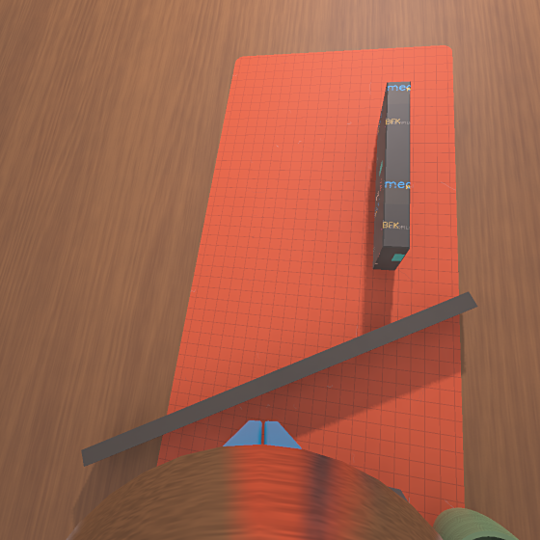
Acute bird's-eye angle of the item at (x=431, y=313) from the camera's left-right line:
21°
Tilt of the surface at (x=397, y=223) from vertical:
90°
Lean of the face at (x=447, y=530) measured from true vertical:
3°
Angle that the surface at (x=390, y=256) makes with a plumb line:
0°
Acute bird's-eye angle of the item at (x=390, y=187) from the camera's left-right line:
83°
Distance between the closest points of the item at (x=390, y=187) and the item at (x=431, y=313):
3.5cm
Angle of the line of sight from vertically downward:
19°
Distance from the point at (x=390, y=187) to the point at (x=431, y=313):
8.5cm
